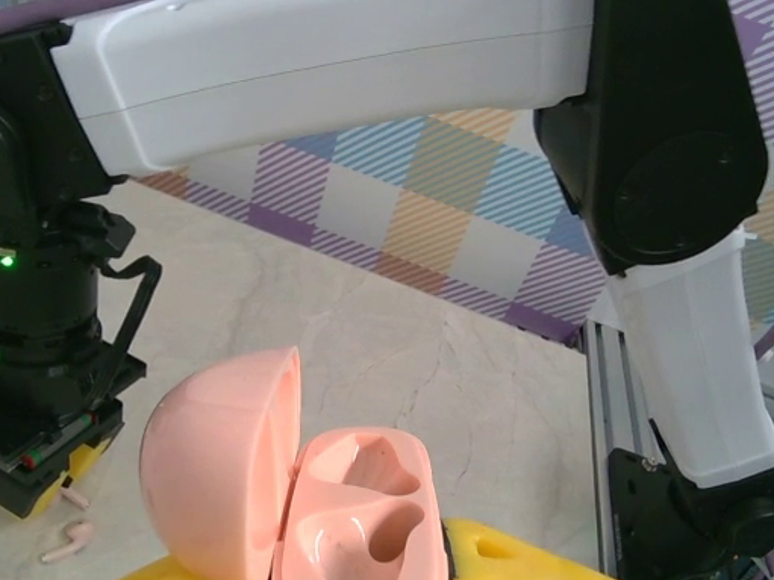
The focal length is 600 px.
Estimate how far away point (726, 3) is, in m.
0.18
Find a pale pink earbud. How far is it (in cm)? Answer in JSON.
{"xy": [81, 533], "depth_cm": 36.4}
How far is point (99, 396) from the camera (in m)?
0.32
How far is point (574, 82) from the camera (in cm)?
20.3
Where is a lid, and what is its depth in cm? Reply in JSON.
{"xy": [221, 436], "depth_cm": 6.2}
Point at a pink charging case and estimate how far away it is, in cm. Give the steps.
Pixel: (340, 515)
Edge pixels: (171, 552), (437, 505)
Size in the image = √((437 − 171)² + (552 − 505)²) = 270 px
True size ≈ 3.3 cm
Distance from the camera = focal length × true size / size in the image = 600 × 3.3 / 270 = 7.3 cm
